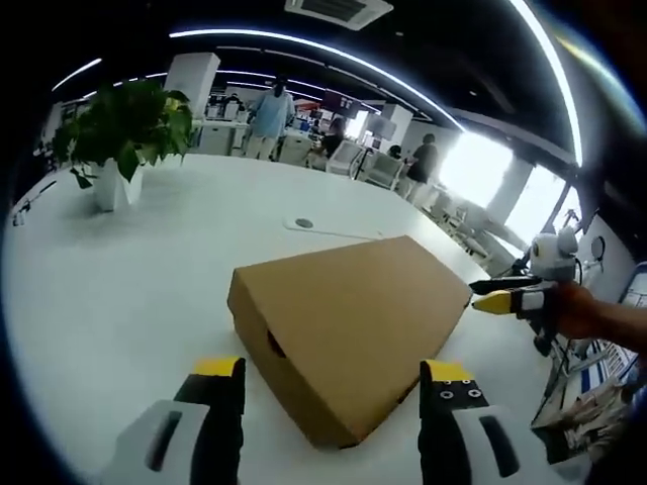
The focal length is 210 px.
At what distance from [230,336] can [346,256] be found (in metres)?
0.16

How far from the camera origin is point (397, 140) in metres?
4.77

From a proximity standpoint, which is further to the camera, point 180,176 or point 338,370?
point 180,176

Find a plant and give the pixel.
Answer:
(122, 126)

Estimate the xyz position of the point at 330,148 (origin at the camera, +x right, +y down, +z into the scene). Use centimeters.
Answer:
(-4.4, -141.0, 234.5)

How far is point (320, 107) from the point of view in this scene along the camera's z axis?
238.3cm

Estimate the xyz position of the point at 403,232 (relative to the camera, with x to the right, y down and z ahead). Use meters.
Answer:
(0.220, -0.094, 0.640)

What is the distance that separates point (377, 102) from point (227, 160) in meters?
6.01

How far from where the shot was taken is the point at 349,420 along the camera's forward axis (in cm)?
9.8

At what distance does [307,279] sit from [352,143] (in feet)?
8.25

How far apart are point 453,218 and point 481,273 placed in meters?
3.35

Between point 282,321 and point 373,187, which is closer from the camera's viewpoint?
point 282,321

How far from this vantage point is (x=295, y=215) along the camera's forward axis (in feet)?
1.61

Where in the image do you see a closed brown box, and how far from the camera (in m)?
[339, 329], 0.151 m

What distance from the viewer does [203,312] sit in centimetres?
21.5

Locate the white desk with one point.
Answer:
[110, 273]

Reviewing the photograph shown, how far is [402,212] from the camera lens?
83.6cm

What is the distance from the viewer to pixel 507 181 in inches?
118.32

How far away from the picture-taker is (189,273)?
25.0 centimetres

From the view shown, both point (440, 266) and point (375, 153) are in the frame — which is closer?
point (440, 266)
